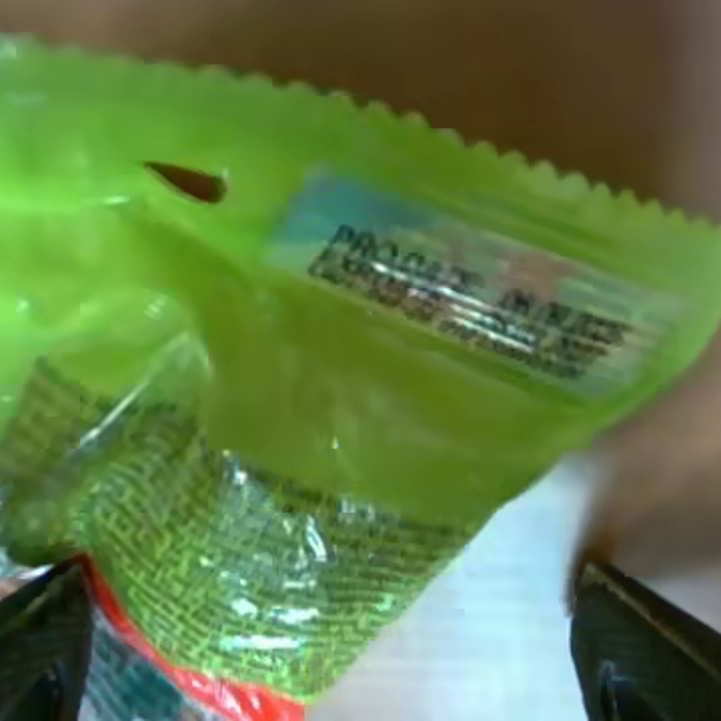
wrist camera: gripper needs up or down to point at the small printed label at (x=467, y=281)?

Up.

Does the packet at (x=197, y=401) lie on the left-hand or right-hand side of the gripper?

Left.

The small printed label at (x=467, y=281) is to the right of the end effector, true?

Yes.

